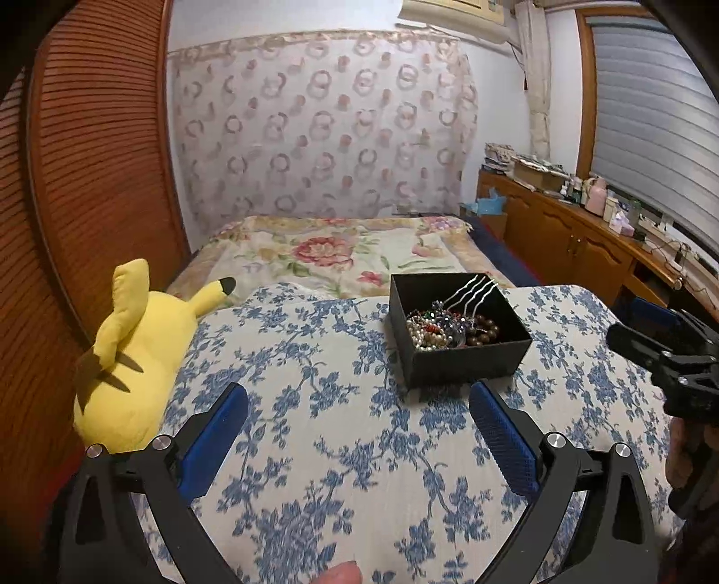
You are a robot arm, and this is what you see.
So how far away from us is the yellow plush toy seen at 135,350 in this picture? A rough figure will do. Write numbers in words. forty centimetres
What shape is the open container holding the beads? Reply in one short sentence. It is rectangular, with straight sides and an open top.
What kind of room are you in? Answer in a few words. A bedroom
Let me know the depth of the spot seen at 477,292. A rough figure will do. Write numbers in words. thirty-one centimetres
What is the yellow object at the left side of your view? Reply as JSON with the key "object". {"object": "plush toy"}
